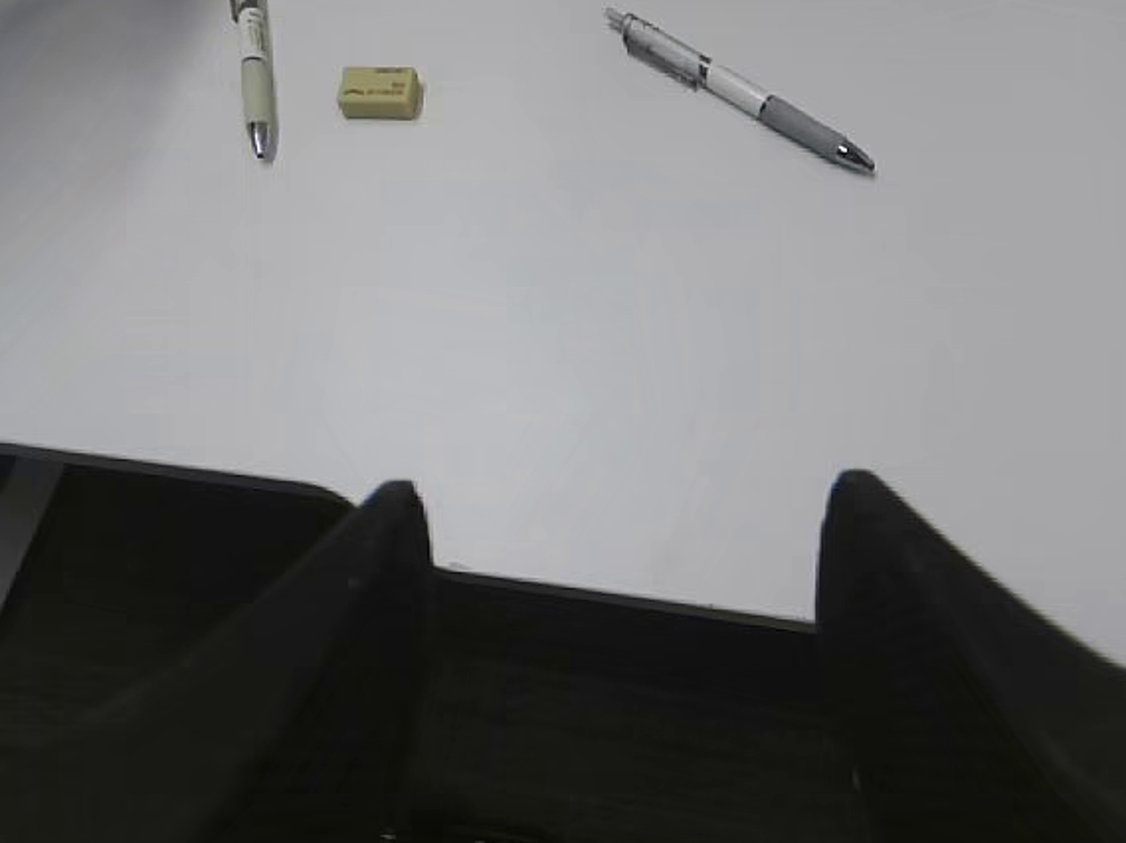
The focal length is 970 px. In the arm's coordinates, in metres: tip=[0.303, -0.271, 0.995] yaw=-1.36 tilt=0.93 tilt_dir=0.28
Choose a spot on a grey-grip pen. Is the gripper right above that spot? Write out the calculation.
Grey-grip pen: at (743, 93)
Where the gripper would land: (705, 831)
Error right in the picture ~ 0.037 m
Error up in the picture ~ 0.259 m
Picture right, in the arm's axes = (cos(yaw), sin(yaw)) = (cos(-1.36), sin(-1.36)) = (0.209, -0.978)
Picture up, in the arm's axes = (-sin(yaw), cos(yaw)) = (0.978, 0.209)
Move = error right * picture right + error up * picture up = 0.037 * (0.209, -0.978) + 0.259 * (0.978, 0.209) = (0.261, 0.018) m
Target = tip + move = (0.303, -0.271) + (0.261, 0.018) = (0.564, -0.253) m
Distance to move = sqrt(0.261**2 + 0.018**2) = 0.262 m
Lined up (within 0.02 m)? 0.262 >= 0.02, so no
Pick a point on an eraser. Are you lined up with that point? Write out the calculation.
Eraser: at (378, 93)
Where the gripper would land: (705, 831)
Error right in the picture ~ -0.122 m
Error up in the picture ~ 0.267 m
Picture right, in the arm's axes = (cos(yaw), sin(yaw)) = (cos(-1.36), sin(-1.36)) = (0.209, -0.978)
Picture up, in the arm's axes = (-sin(yaw), cos(yaw)) = (0.978, 0.209)
Move = error right * picture right + error up * picture up = -0.122 * (0.209, -0.978) + 0.267 * (0.978, 0.209) = (0.236, 0.175) m
Target = tip + move = (0.303, -0.271) + (0.236, 0.175) = (0.539, -0.096) m
Distance to move = sqrt(0.236**2 + 0.175**2) = 0.294 m
Lined up (within 0.02 m)? 0.294 >= 0.02, so no
